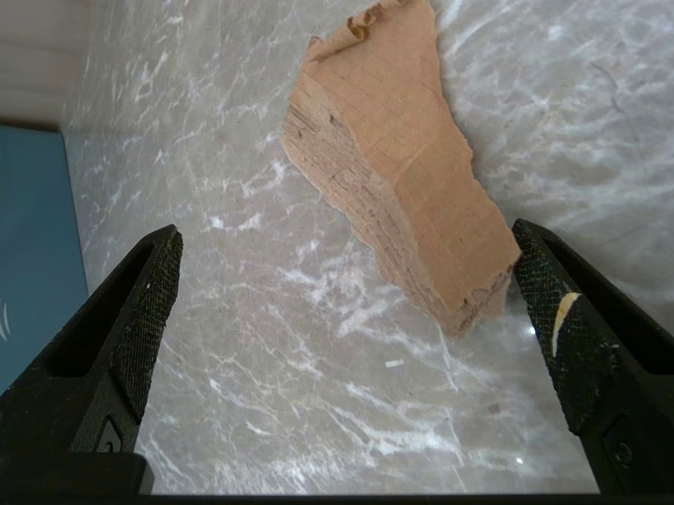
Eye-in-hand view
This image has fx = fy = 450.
**Measured from the camera, is the point at 180,201 farther than the point at 472,92?**
Yes

**I'm checking: the point at 454,374 further than 7 centimeters from the camera?**
Yes

**Range to the point at 448,48, in centimeters?**
About 14.3 centimeters

